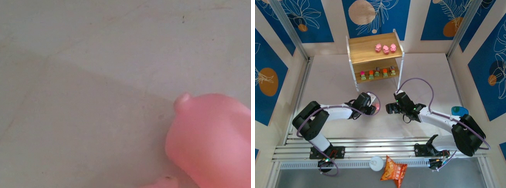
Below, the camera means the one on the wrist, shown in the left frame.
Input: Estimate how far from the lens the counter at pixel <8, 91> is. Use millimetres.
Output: 114
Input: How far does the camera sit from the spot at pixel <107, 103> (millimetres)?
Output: 113
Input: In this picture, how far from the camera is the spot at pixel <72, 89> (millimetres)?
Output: 115
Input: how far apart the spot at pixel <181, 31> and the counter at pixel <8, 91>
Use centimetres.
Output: 7.0
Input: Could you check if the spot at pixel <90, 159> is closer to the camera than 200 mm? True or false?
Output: True
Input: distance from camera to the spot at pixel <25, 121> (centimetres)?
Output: 11.1
